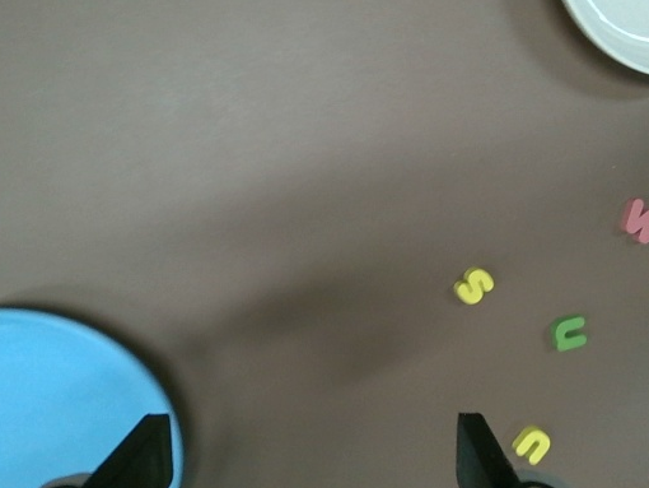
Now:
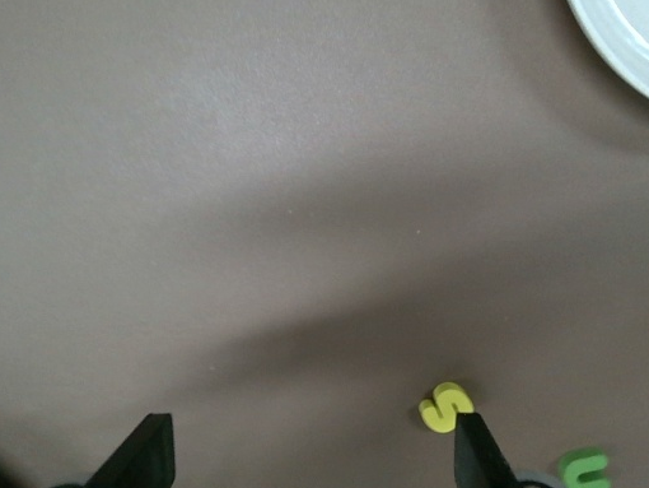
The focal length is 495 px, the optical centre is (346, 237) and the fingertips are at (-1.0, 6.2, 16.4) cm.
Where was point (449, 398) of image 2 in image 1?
[476, 277]
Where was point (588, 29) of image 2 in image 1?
[570, 10]
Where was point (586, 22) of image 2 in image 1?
[568, 5]
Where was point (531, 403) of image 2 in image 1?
[532, 281]
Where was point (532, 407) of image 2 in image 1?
[533, 284]
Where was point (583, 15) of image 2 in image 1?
[567, 0]
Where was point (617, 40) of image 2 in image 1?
[589, 18]
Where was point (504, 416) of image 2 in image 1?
[515, 292]
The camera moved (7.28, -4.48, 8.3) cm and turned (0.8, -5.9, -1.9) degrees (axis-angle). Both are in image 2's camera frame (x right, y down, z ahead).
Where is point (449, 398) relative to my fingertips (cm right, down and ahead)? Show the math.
Same point in image 1: (476, 277)
Lens distortion: small
With the camera's turn undone = (476, 277) rotated by (-0.8, 5.9, 1.9) degrees = (531, 291)
Parallax in y = 291 - 398 = -107 px
Pixels from centre = 291 - 237 = 54 px
Depth = (focal length * move down - pixels from centre * move ahead) / parallax = (495 * (-4.48) - 54 * 8.3) / (-107) = (-2217.6 - 448.2) / (-107) = -2665.8 / (-107) = 24.9 cm
Right of the camera = (x - centre x) * depth / focal length = (449 - 346) * 24.9 / 495 = 5.2 cm
Down from the camera = (y - centre y) * depth / focal length = (398 - 237) * 24.9 / 495 = 8.1 cm
From the fingertips = (right, down, depth) - fingertips = (5.2, 8.1, 24.9) - (-1.0, 6.2, 16.4) = (6.2, 1.9, 8.5) cm
Would closing now pinch that exact spot? no
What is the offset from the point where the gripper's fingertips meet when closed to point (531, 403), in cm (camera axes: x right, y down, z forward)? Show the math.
Same point in image 1: (532, 281)
Lens distortion: small
With the camera's turn undone = (532, 281) rotated by (-0.8, 5.9, 1.9) degrees = (591, 297)
Parallax in y = 297 - 403 = -106 px
Pixels from centre = 297 - 237 = 60 px
Depth = (focal length * move down - pixels from centre * move ahead) / parallax = (495 * (-4.48) - 60 * 8.3) / (-106) = (-2217.6 - 498) / (-106) = -2715.6 / (-106) = 25.6 cm
Right of the camera = (x - centre x) * depth / focal length = (531 - 346) * 25.6 / 495 = 9.6 cm
Down from the camera = (y - centre y) * depth / focal length = (403 - 237) * 25.6 / 495 = 8.6 cm
From the fingertips = (right, down, depth) - fingertips = (9.6, 8.6, 25.6) - (-1.0, 6.2, 16.4) = (10.6, 2.4, 9.2) cm
Would closing now pinch that exact spot? no
